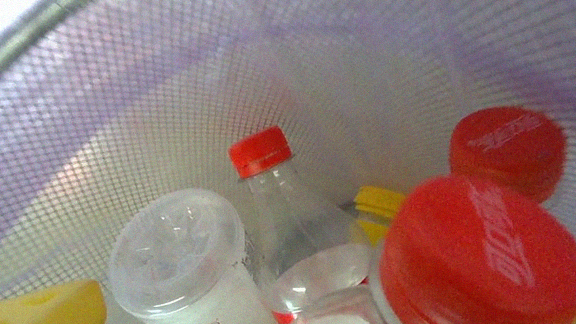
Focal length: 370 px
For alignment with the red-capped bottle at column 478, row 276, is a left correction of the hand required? No
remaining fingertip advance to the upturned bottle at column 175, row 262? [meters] 0.065m
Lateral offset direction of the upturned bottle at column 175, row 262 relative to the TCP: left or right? Left
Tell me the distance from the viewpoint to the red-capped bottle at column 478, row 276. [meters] 0.067m
